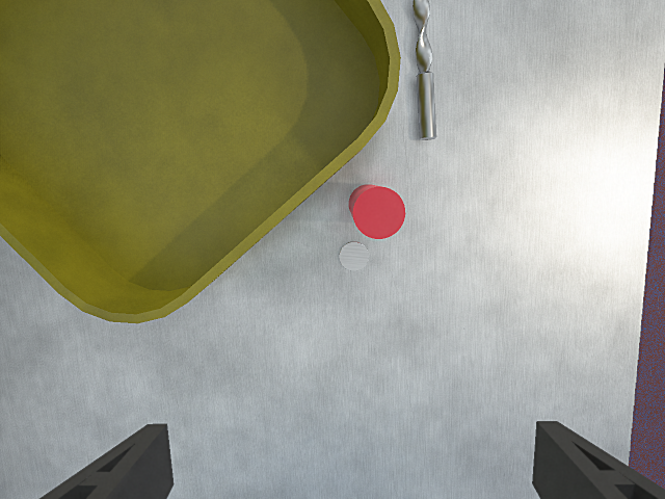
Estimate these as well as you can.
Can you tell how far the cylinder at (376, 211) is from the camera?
9.3 in, roughly.
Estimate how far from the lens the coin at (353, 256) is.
It's 12.9 in away.
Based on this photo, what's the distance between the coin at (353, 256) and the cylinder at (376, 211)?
About 3.8 in.
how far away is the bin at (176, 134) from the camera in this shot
About 12.3 in from the camera.
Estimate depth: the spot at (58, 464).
Approximately 14.4 in.
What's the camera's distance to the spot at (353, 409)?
I'd say 13.9 in.
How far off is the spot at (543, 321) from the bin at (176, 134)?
I'd say 13.0 in.
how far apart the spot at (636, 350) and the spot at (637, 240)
Looks like 3.7 in.
